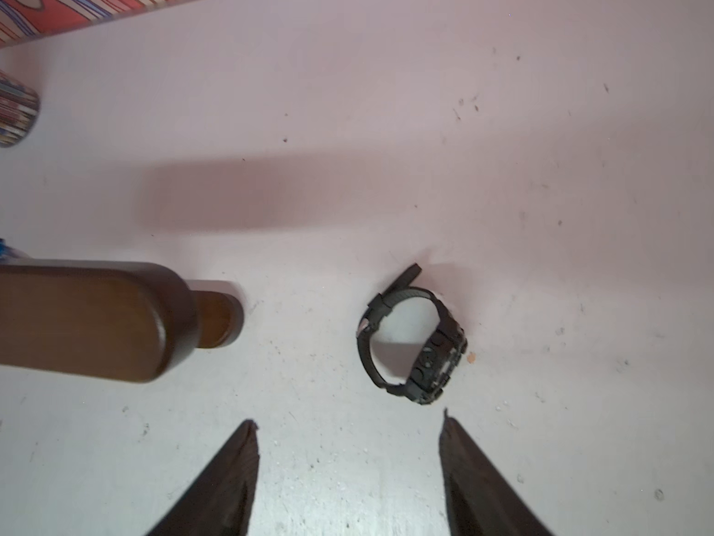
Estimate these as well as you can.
The gripper needs to line up with the black watch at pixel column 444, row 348; what side-to-side move does that take (inches)? Leave out the unit. Positive means right.
2.2

The black watch — how far ahead of the fingertips along the approach axis (inches)? Leave out the unit.
3.4

